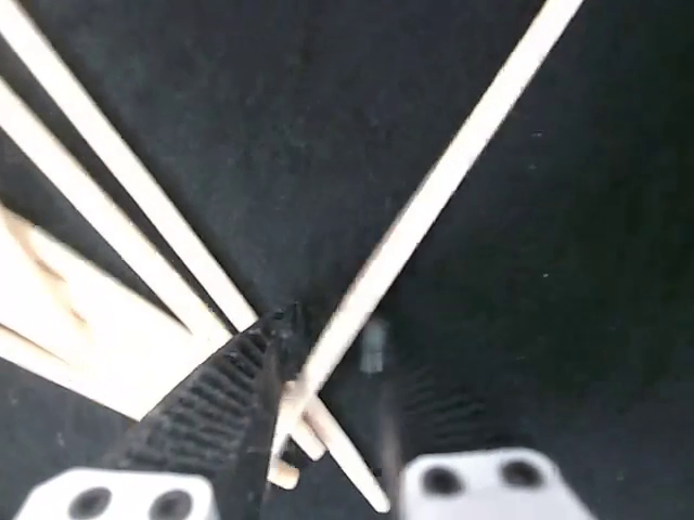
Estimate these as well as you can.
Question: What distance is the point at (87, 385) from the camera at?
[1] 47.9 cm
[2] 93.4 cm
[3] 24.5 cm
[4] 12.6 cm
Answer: [4]

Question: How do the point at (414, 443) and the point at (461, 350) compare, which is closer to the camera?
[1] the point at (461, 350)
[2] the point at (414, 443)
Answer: [2]

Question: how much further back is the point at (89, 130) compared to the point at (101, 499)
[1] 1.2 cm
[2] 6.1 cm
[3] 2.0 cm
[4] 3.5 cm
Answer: [4]

